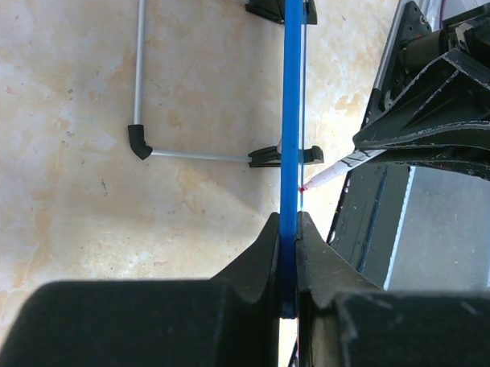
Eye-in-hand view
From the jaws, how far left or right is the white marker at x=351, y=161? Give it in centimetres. 4.4 to the right
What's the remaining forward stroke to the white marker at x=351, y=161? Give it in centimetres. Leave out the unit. 8.6
